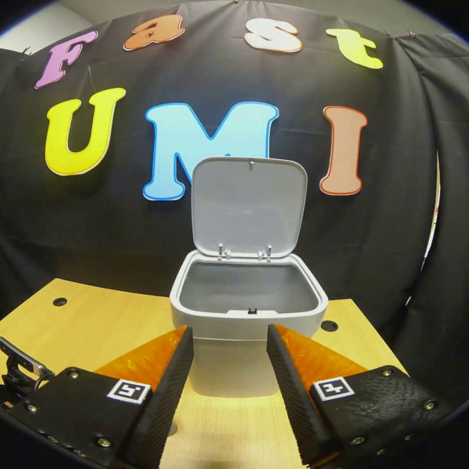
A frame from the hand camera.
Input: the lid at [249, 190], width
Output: roughly 186 mm
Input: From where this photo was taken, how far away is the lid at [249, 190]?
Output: About 351 mm from the camera.
